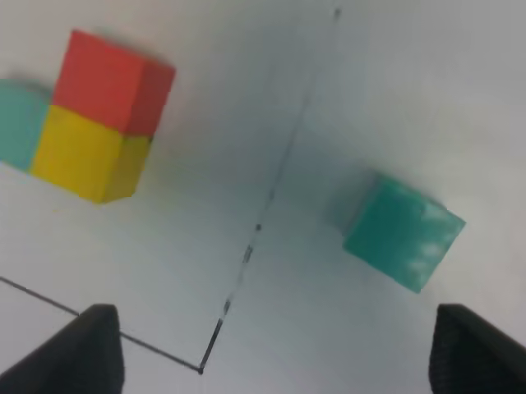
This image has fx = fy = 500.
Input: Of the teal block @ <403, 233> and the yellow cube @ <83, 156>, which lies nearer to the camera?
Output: The teal block
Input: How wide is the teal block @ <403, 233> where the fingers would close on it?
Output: 1.6 inches
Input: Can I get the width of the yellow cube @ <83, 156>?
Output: 1.5 inches
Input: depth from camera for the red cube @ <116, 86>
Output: 10.2 inches
